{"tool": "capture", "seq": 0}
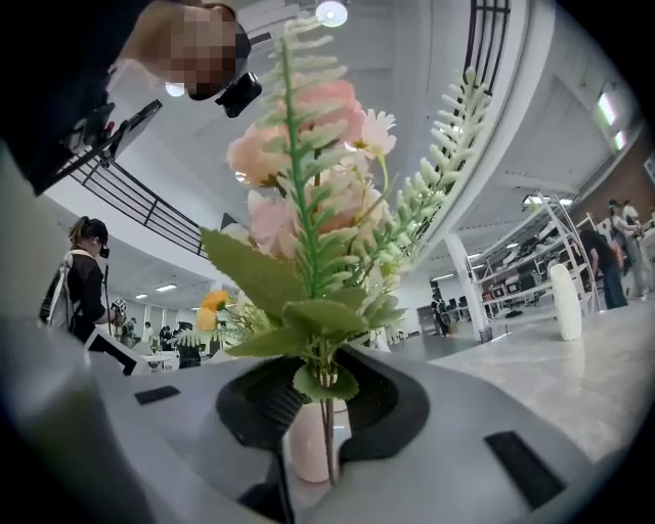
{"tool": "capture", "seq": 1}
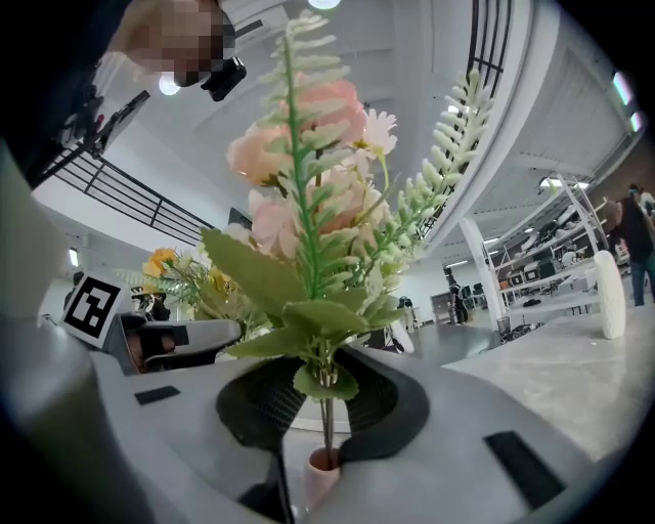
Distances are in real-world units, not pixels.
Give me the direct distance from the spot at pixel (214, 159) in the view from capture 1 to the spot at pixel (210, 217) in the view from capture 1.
approximately 162cm
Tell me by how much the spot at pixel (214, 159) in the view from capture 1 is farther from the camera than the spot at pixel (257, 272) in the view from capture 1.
approximately 303cm
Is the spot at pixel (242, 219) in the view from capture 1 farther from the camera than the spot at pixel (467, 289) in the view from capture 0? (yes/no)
yes
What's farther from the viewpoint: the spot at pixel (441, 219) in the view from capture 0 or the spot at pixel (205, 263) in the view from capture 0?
the spot at pixel (205, 263) in the view from capture 0
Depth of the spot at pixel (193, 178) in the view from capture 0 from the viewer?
approximately 293cm
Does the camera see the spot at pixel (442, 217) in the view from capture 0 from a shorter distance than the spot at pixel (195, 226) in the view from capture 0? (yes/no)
yes
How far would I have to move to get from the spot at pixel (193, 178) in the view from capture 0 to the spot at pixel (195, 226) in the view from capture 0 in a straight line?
approximately 130cm
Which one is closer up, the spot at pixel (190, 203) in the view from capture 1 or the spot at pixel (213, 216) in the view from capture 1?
the spot at pixel (190, 203) in the view from capture 1
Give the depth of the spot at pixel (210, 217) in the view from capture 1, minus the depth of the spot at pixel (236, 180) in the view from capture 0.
-62cm
